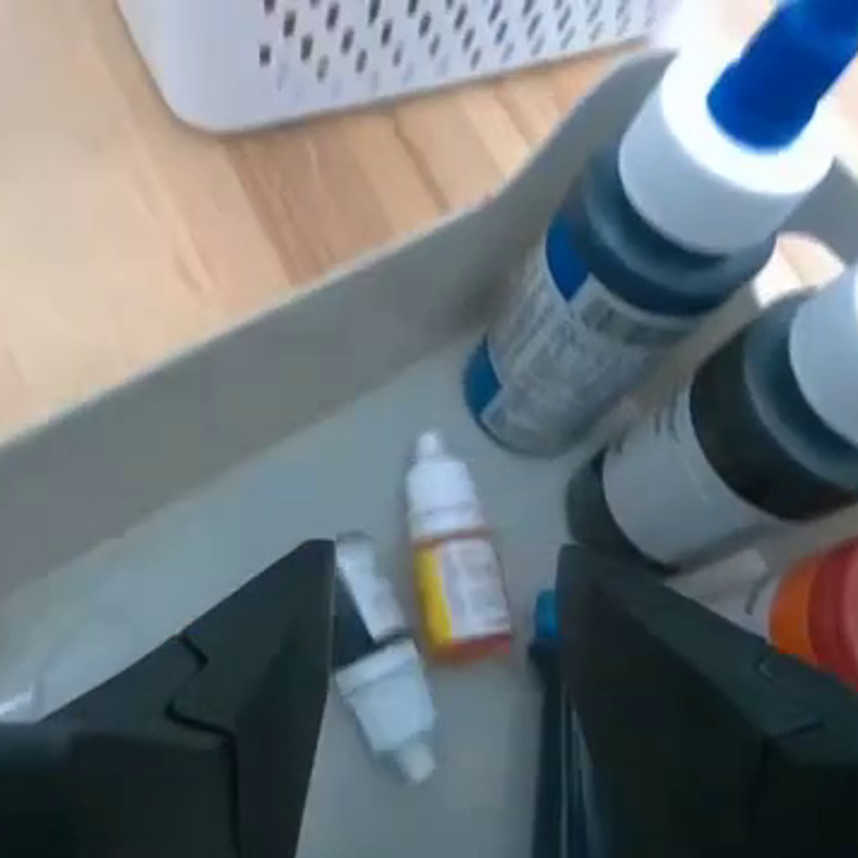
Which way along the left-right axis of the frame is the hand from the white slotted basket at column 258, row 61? right
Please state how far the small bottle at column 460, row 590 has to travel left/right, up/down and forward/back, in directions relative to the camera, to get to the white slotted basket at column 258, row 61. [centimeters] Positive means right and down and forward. (-4.6, -12.3, 3.1)
